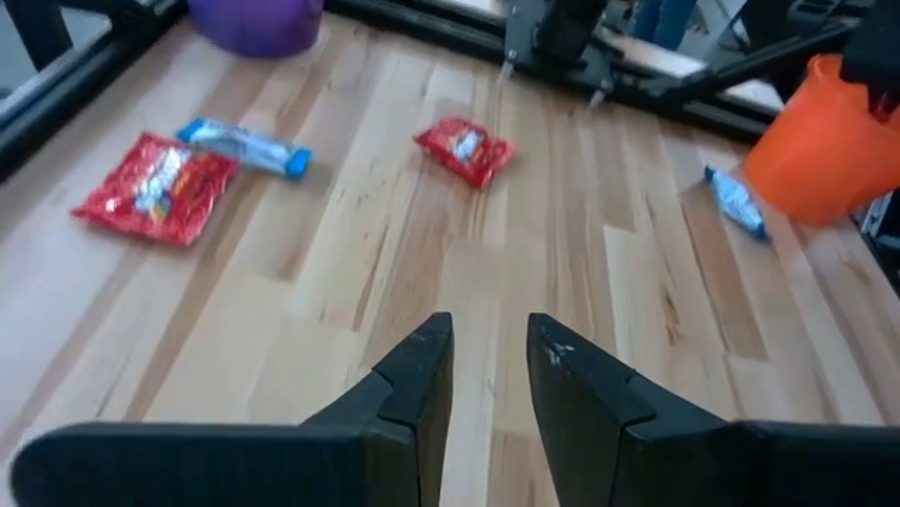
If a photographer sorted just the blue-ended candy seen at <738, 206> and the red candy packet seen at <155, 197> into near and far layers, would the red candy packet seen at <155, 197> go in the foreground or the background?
the foreground
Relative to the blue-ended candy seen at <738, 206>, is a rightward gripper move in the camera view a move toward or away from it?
toward
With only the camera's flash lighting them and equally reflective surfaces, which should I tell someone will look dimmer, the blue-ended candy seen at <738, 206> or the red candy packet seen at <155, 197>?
the blue-ended candy
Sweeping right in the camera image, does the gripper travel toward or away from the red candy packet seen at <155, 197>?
away from
